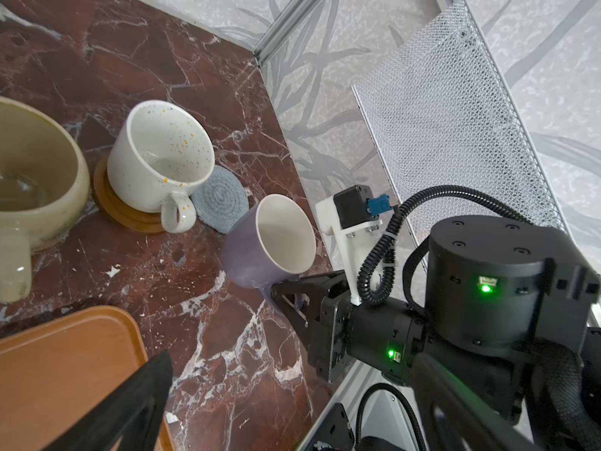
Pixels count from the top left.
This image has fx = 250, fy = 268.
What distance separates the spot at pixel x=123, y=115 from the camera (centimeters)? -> 32.8
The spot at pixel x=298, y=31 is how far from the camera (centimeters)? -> 61.3
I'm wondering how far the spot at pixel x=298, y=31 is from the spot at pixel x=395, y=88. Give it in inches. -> 11.5
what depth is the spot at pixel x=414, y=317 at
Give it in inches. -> 7.7
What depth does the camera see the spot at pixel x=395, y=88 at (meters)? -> 0.496
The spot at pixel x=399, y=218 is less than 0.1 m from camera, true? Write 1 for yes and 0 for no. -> 0
